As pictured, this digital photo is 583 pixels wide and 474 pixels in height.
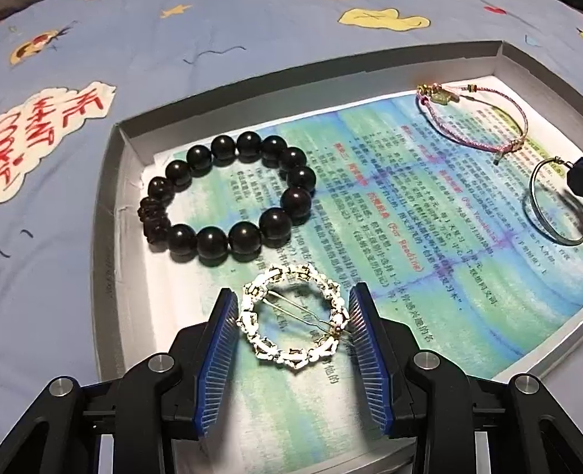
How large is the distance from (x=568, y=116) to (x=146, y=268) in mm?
288

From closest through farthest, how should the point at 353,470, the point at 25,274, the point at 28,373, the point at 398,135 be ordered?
the point at 353,470 → the point at 28,373 → the point at 25,274 → the point at 398,135

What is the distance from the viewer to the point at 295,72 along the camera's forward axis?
7.45 inches

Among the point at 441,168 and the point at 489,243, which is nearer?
the point at 489,243

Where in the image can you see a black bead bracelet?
(234, 194)

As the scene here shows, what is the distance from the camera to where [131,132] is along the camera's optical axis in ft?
0.583

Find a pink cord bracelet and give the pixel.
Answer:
(475, 115)

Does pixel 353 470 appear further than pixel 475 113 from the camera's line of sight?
No

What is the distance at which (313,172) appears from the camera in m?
0.170

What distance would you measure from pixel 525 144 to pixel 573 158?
4.0cm

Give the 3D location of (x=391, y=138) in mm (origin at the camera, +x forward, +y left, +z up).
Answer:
(194, -60, 58)

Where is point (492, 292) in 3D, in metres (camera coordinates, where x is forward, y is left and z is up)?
(0.134, -0.089, -0.026)

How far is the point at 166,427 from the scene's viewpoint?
6.3cm

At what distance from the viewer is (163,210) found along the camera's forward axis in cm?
16.6

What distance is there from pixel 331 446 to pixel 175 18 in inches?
17.70

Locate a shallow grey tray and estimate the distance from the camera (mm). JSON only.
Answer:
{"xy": [114, 199], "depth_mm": 153}

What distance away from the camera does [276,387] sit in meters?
0.119

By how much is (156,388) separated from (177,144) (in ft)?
0.509

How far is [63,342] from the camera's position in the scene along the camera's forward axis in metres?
0.131

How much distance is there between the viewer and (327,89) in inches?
7.96
